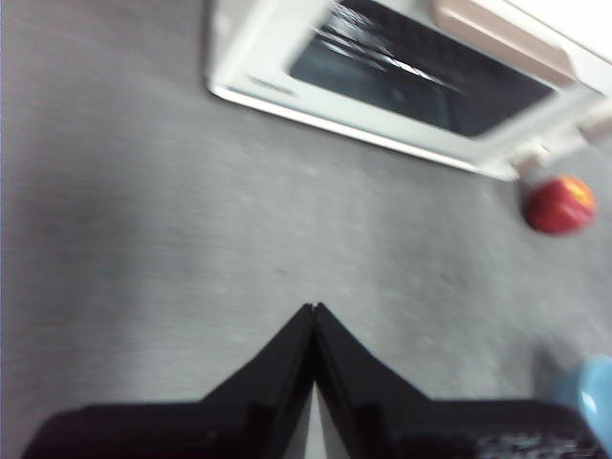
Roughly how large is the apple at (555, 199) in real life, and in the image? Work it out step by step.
Physical span: about 7.3 cm
Opposite edges: (546, 180), (572, 232)
Span in the image = sqrt((572 - 546)^2 + (232 - 180)^2) = 58 px
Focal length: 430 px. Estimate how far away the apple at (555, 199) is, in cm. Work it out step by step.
Distance = focal length * physical span / span in the image = 430 * 7.3 / 58 = 54.1 cm
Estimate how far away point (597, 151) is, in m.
0.75
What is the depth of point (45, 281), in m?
0.27
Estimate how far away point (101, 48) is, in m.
0.34
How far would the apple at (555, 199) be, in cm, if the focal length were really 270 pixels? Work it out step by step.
Distance = focal length * physical span / span in the image = 270 * 7.3 / 58 = 34.0 cm
